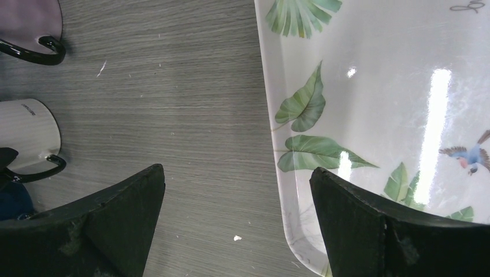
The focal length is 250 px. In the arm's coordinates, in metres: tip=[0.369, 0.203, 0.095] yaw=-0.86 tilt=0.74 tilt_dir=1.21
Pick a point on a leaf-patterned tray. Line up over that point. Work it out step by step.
Leaf-patterned tray: at (364, 69)
Going straight down, the gripper lands at: (274, 142)
Gap right in the image: about 0.066 m
Gap up in the image: about 0.061 m
Image right, in the arm's axes = (cos(yaw), sin(yaw)) = (cos(-0.86), sin(-0.86)) = (0.652, -0.758)
Image up, in the arm's axes = (-sin(yaw), cos(yaw)) = (0.758, 0.652)
Move = gap right * image right + gap up * image up = 0.066 * (0.652, -0.758) + 0.061 * (0.758, 0.652) = (0.089, -0.010) m
Goal = tip + move = (0.369, 0.203) + (0.089, -0.010) = (0.458, 0.193) m
Distance to move = sqrt(0.089^2 + (-0.010)^2) = 0.090 m
Lined up already (within 0.02 m)? 0.090 >= 0.02, so no
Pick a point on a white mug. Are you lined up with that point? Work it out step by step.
White mug: at (29, 138)
Going straight down, the gripper lands at: (274, 142)
Gap right in the image: about -0.304 m
Gap up in the image: about -0.016 m
Image right, in the arm's axes = (cos(yaw), sin(yaw)) = (cos(-0.86), sin(-0.86)) = (0.652, -0.758)
Image up, in the arm's axes = (-sin(yaw), cos(yaw)) = (0.758, 0.652)
Move = gap right * image right + gap up * image up = -0.304 * (0.652, -0.758) + (-0.016) * (0.758, 0.652) = (-0.210, 0.220) m
Goal = tip + move = (0.369, 0.203) + (-0.210, 0.220) = (0.159, 0.423) m
Distance to move = sqrt((-0.210)^2 + 0.220^2) = 0.304 m
Lined up (within 0.02 m)? 0.304 >= 0.02, so no
